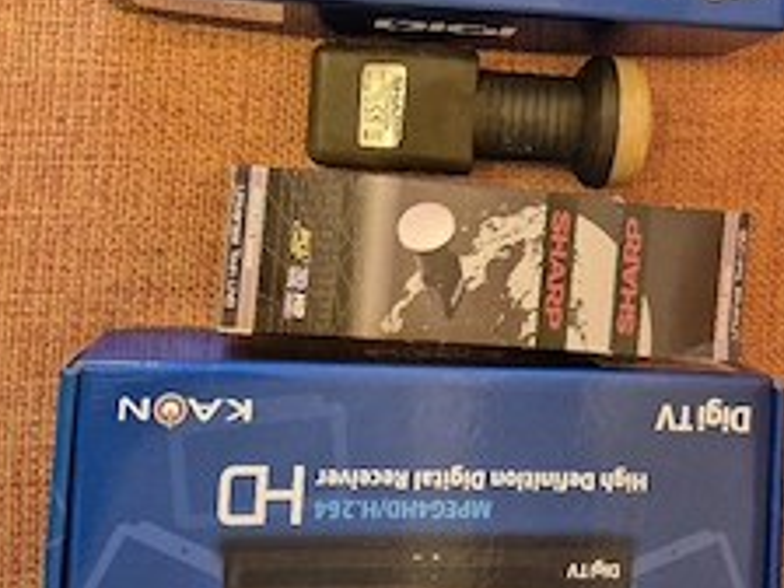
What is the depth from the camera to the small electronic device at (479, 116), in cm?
42.3
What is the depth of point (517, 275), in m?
0.39
